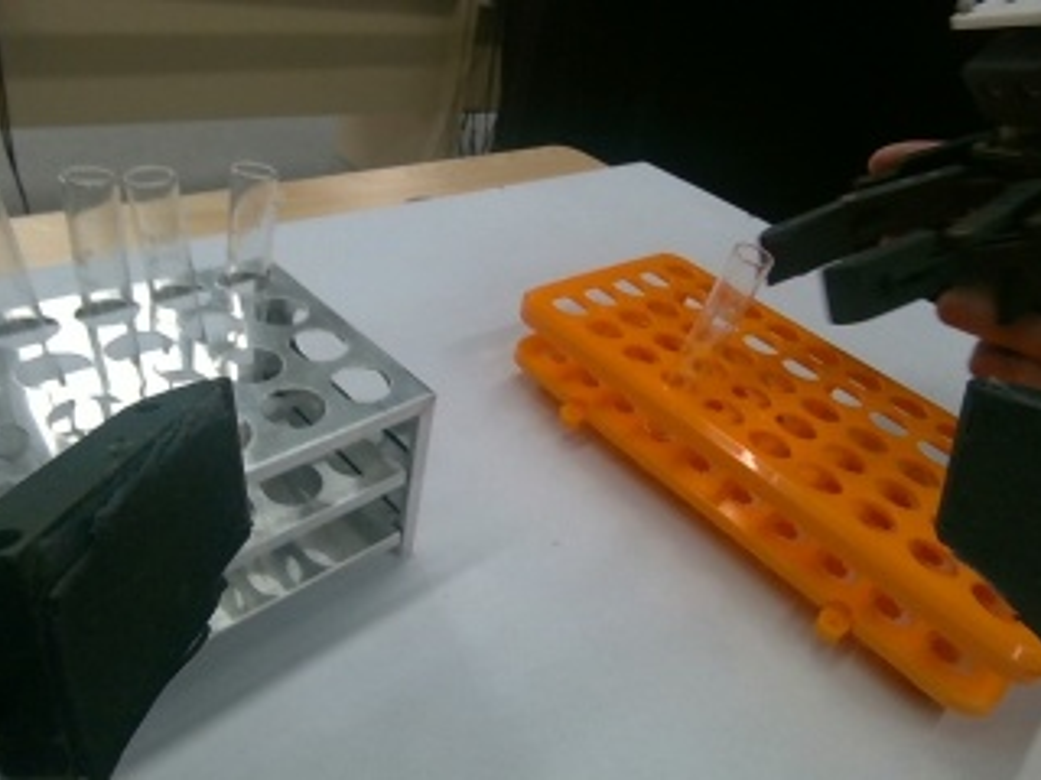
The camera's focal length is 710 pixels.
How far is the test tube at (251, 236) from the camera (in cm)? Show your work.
True span ≈ 4.2 cm
Edge pixels: (250, 285), (254, 164)
Apparent span = √((254 - 250)² + (285 - 164)²) = 121 px
Depth = focal length · true span / apparent span = 710 · 4.2 / 121 = 24.6 cm
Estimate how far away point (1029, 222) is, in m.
0.233
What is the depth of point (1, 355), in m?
0.195
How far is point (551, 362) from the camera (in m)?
0.343
